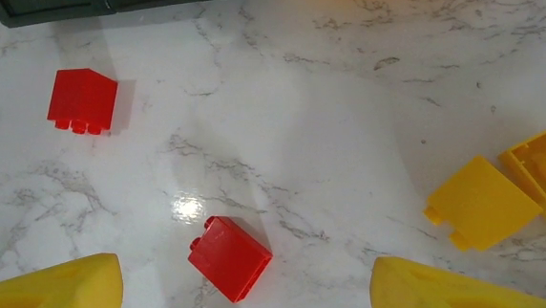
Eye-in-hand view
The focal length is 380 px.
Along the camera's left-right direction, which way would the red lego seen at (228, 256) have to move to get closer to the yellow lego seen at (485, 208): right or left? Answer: right
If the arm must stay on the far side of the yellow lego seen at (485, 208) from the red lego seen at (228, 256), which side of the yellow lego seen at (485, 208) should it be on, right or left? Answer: right
